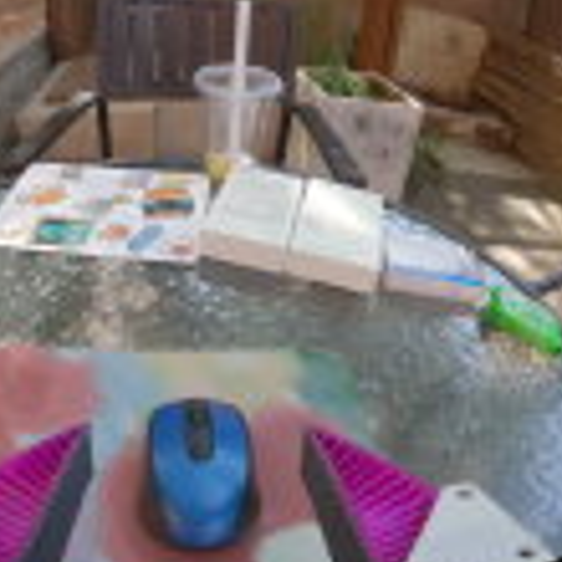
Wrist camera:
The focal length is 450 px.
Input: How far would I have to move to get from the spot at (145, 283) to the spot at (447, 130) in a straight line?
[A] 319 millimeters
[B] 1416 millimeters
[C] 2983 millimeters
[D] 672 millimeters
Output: C
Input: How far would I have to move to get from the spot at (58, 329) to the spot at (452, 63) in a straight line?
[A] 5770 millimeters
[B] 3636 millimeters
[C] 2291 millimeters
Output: B
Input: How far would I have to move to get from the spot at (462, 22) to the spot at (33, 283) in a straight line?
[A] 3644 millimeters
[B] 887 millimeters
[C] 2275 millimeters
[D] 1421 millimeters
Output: A
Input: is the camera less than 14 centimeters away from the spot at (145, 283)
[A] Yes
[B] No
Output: B
